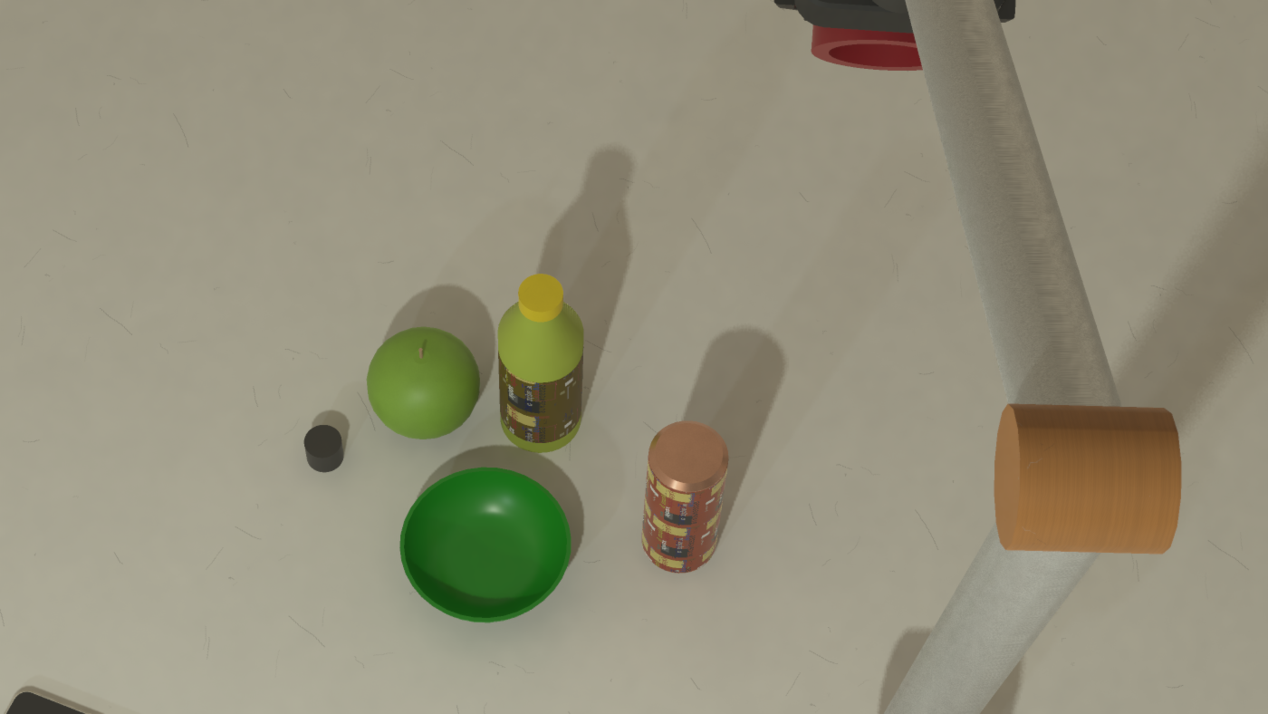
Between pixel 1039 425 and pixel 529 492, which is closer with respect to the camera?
pixel 1039 425

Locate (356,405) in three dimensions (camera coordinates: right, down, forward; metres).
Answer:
(-0.202, 0.035, 1.752)

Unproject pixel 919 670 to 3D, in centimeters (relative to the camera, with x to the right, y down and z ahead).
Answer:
(14.8, 16.2, 125.0)

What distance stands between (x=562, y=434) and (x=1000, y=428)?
2.533 feet

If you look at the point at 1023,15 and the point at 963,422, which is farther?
the point at 1023,15

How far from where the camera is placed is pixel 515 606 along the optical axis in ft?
5.454

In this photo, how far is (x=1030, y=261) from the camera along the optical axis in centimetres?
104.6

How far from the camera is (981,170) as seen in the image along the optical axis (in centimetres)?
111.2

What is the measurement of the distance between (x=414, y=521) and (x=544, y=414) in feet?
0.385

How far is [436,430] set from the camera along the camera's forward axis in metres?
1.701

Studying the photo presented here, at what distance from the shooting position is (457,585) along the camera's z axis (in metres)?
1.679

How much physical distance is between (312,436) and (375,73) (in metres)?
0.338

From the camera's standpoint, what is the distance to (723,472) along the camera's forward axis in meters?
1.587

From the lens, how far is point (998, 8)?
1.509 meters

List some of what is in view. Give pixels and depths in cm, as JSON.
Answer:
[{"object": "bottle", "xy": [541, 367], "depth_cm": 163.3}, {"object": "can", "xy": [684, 496], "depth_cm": 158.6}]

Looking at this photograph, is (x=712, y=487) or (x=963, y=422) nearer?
(x=712, y=487)

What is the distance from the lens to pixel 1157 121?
1904 mm

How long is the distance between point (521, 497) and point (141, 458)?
27.5cm
